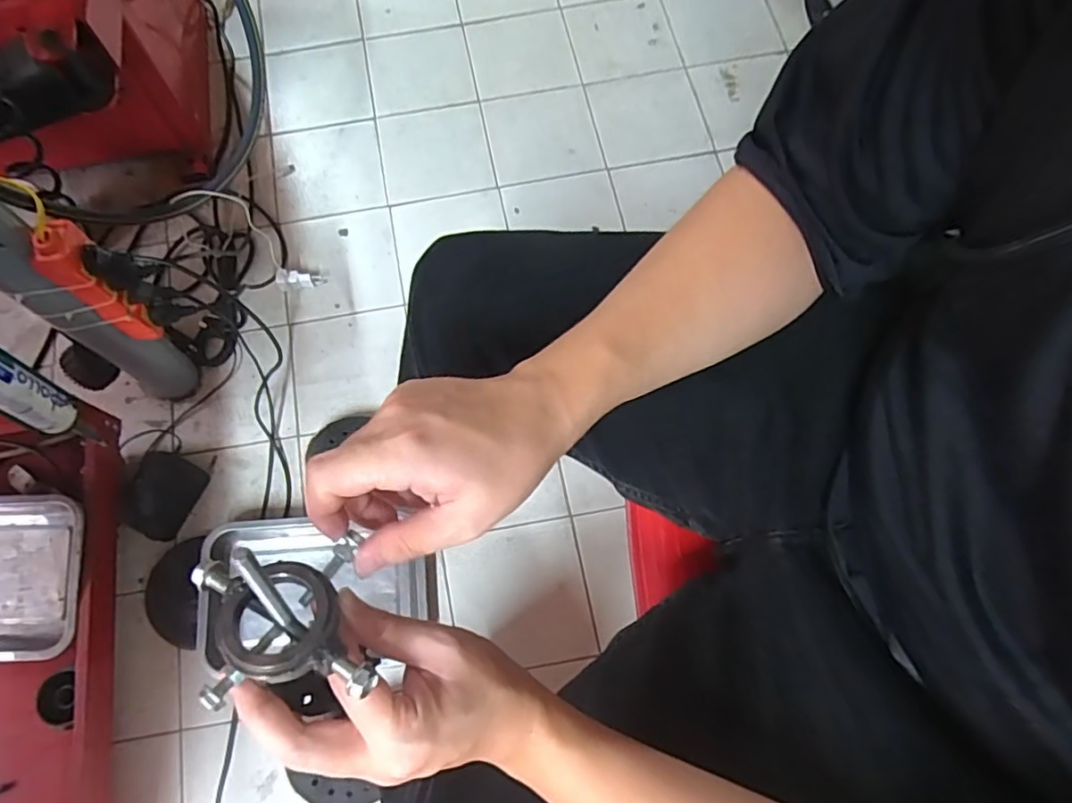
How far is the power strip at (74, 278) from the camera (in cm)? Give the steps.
Endpoints: (46, 218), (148, 341)
Physical span ≈ 19.0 cm
Apparent span = √((148 - 46)² + (341 - 218)²) = 160 px
Focal length ≈ 590 px
Depth = focal length × physical span / apparent span = 590 × 19.0 / 160 = 70.1 cm
